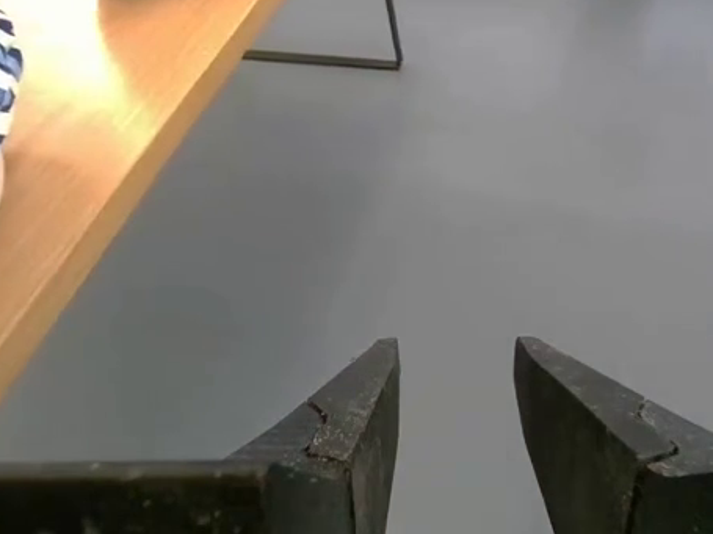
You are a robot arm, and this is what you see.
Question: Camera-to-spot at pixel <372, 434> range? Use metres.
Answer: I'd say 0.070 meters.

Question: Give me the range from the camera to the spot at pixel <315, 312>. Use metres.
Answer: The spot at pixel <315, 312> sits about 0.332 meters away.

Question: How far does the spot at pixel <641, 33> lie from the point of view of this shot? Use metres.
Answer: I'd estimate 0.409 meters.

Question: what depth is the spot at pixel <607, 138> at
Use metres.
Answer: Somewhere near 0.354 meters.

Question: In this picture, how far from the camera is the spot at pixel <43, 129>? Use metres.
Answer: 0.220 meters from the camera.

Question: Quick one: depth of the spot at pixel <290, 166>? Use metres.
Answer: Looks like 0.411 meters.

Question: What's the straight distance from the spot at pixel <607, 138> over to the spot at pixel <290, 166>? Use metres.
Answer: Straight line: 0.242 meters.

